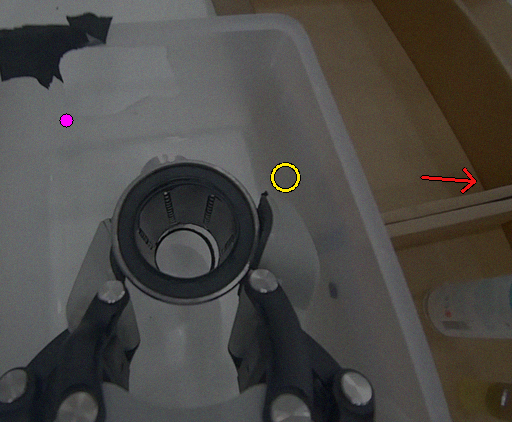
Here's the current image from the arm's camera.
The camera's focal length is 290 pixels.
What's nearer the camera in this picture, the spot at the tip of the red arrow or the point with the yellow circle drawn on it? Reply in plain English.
Weighing the spot at the tip of the red arrow against the point with the yellow circle drawn on it for camera distance, the nearer is the point with the yellow circle drawn on it.

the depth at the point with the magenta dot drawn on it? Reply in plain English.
In camera coordinates, the point with the magenta dot drawn on it has a depth of 18.4 centimeters.

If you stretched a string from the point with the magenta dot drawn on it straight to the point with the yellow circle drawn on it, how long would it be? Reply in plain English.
The segment joining the point with the magenta dot drawn on it and the point with the yellow circle drawn on it has a length of 16.3 centimeters.

